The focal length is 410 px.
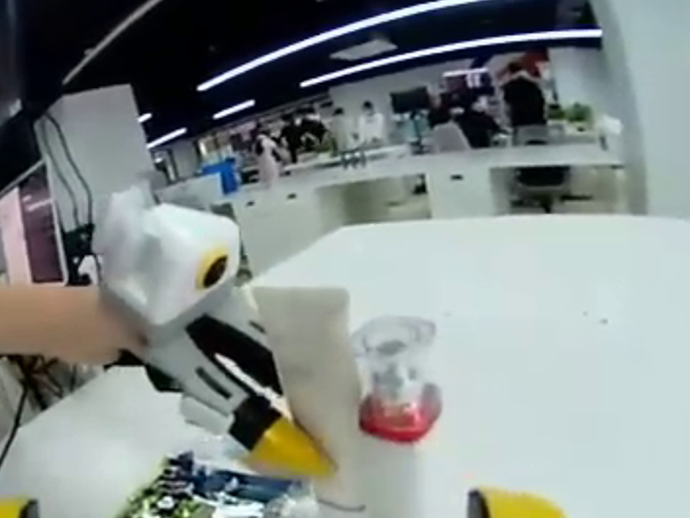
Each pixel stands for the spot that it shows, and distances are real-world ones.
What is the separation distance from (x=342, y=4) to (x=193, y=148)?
2766 mm

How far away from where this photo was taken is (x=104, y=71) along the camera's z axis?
403.3 centimetres

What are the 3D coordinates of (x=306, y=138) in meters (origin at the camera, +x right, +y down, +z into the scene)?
(-0.458, -1.620, 5.353)

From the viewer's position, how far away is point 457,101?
15.087 feet

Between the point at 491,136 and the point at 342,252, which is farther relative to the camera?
the point at 491,136

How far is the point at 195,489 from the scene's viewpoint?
11.94 inches

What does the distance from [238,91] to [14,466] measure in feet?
19.150

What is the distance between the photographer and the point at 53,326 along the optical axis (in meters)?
0.221

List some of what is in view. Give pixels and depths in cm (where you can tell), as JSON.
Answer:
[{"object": "tube", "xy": [316, 362], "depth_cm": 21.4}, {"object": "table", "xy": [649, 358]}]

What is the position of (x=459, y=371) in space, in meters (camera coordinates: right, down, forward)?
(0.130, 0.118, 0.429)

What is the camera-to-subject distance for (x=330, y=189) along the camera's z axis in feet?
9.685

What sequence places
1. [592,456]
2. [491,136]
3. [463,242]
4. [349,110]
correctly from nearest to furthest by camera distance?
[592,456]
[463,242]
[491,136]
[349,110]

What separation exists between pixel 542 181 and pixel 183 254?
327.8 centimetres

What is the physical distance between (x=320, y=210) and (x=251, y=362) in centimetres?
259.8

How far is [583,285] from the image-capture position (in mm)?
567

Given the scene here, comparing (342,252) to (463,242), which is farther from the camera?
(342,252)

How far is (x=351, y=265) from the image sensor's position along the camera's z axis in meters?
0.874

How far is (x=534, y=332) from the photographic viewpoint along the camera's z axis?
1.546 ft
